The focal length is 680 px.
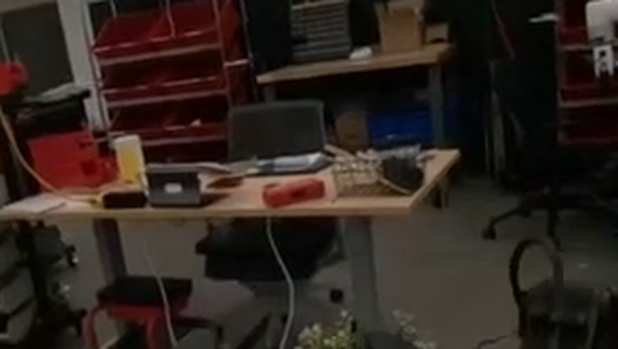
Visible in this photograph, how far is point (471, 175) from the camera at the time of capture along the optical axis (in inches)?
202.89

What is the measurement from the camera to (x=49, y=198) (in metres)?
2.96

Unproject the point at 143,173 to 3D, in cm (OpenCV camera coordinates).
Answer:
(-63.6, -0.4, 258.3)

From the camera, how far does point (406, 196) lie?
7.306 feet

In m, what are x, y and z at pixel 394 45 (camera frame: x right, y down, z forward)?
(0.592, -0.912, 5.108)

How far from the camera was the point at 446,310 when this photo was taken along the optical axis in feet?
10.51

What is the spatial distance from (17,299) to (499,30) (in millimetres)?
3586

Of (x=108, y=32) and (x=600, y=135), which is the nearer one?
(x=600, y=135)

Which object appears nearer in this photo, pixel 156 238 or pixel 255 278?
pixel 255 278

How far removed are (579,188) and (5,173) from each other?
10.687 ft

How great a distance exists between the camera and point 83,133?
314.1 centimetres

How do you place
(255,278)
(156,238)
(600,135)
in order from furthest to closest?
1. (600,135)
2. (156,238)
3. (255,278)

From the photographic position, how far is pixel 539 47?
4.76 m

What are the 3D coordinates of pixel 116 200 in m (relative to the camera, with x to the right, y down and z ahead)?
(-0.771, 0.104, 2.665)

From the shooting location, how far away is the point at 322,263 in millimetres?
3023

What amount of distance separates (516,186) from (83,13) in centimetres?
388.7

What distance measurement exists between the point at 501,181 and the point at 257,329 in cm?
236.8

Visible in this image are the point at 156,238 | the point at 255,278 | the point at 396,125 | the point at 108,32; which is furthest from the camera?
the point at 108,32

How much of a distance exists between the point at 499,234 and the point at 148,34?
315.8cm

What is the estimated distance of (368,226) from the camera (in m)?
2.73

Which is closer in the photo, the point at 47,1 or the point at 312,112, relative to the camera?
the point at 312,112

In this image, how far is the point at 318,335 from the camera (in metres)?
0.67

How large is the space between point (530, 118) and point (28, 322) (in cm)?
335.0
